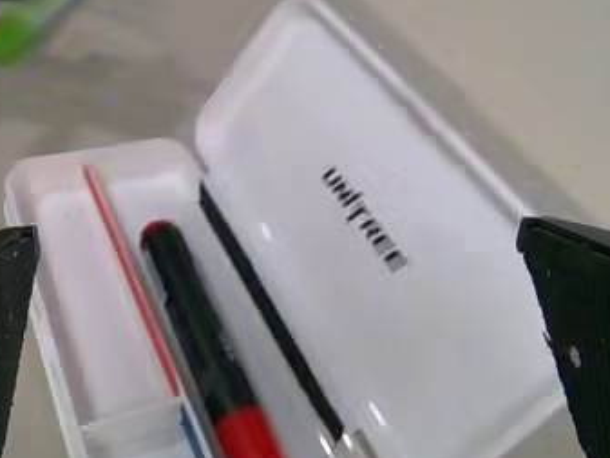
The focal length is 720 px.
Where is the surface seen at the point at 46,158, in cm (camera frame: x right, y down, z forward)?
(-11.8, -3.2, 31.3)

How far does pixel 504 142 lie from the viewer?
0.425 m

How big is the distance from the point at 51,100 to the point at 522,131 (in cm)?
27.3

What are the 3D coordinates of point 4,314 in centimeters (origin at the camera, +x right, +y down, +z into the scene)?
(-3.7, 1.1, 8.5)

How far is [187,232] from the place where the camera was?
1.039 feet

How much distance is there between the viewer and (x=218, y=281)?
300mm

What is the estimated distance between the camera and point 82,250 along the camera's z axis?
299 mm

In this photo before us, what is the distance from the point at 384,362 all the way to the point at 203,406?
68mm

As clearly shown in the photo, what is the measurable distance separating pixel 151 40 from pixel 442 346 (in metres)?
0.279

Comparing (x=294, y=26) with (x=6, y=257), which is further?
(x=294, y=26)

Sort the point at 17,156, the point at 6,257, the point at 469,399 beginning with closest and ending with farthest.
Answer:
the point at 6,257, the point at 469,399, the point at 17,156

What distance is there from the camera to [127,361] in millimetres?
268

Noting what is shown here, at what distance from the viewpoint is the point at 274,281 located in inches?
11.52

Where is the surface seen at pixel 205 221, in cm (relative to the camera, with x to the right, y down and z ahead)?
(-4.6, -0.3, 32.2)

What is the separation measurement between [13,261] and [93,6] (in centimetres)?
39.2

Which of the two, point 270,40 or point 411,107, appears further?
point 270,40

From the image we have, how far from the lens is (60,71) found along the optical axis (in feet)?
1.271

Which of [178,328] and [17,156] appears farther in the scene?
[17,156]

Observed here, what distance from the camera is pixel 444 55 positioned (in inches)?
18.97

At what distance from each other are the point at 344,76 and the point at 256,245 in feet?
0.257

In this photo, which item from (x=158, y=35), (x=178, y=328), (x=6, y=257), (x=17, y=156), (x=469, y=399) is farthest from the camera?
(x=158, y=35)

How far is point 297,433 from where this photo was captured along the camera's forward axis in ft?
0.856

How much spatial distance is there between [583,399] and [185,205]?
257 millimetres
